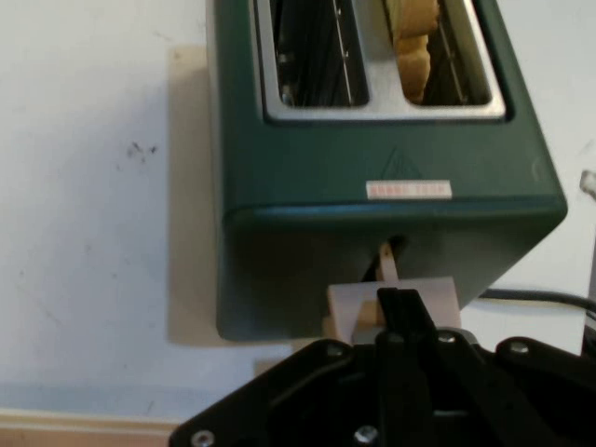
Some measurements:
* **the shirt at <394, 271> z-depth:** not in the image
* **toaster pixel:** <373, 214>
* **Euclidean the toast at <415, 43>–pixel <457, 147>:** 4 cm
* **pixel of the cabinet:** cabinet not visible
